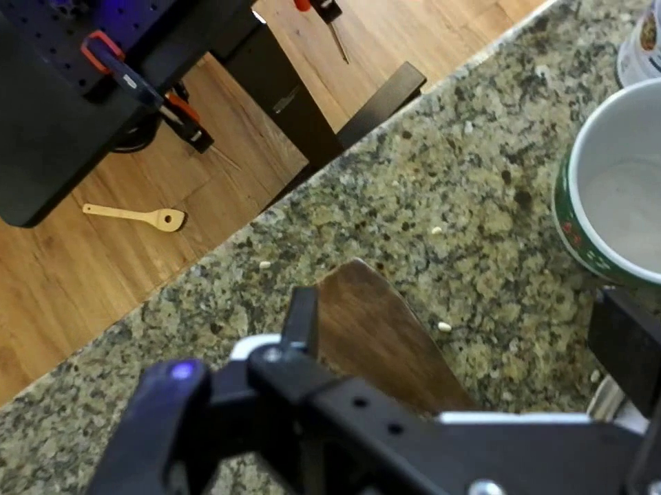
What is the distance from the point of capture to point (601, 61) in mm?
375

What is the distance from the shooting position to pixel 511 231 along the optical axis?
374 millimetres

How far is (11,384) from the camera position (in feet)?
4.588

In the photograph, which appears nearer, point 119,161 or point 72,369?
point 72,369

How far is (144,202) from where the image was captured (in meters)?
1.410

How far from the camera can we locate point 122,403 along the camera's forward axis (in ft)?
1.375

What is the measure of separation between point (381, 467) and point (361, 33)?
141.4cm

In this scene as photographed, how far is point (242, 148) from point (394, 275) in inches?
41.48

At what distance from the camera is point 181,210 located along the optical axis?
4.524ft

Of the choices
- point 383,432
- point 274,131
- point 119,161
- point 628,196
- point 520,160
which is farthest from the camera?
point 119,161

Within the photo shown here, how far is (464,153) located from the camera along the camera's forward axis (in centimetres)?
38.9

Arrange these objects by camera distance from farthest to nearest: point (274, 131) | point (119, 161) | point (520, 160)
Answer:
1. point (119, 161)
2. point (274, 131)
3. point (520, 160)

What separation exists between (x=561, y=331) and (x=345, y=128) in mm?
1024

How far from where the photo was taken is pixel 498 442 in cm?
8.8

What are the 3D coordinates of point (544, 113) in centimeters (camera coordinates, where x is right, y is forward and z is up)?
(16.4, 38.0, 10.3)

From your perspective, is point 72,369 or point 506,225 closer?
point 506,225

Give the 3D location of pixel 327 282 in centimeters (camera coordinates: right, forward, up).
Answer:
(-0.2, 39.1, -2.7)

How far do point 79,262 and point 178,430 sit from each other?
4.875 ft

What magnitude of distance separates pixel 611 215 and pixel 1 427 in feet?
1.684

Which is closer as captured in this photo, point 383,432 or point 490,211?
point 383,432

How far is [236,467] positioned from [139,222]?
1127 mm

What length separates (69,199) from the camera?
57.85 inches

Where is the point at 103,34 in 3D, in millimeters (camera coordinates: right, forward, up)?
(-224, 515, 212)
